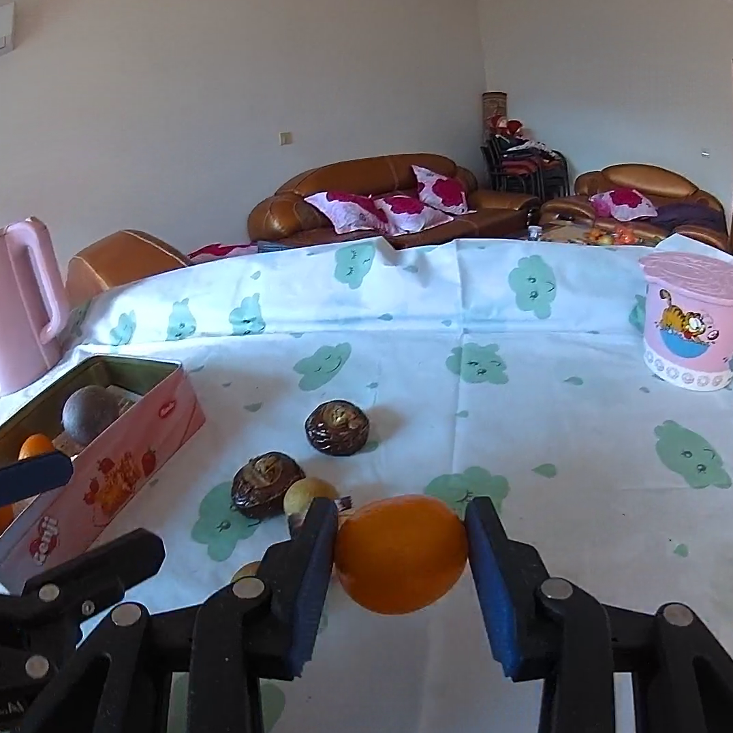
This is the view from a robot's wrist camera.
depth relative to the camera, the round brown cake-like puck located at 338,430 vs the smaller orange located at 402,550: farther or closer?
Farther
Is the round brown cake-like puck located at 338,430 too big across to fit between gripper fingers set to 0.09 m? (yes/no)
No
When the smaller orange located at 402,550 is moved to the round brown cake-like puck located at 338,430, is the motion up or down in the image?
Up
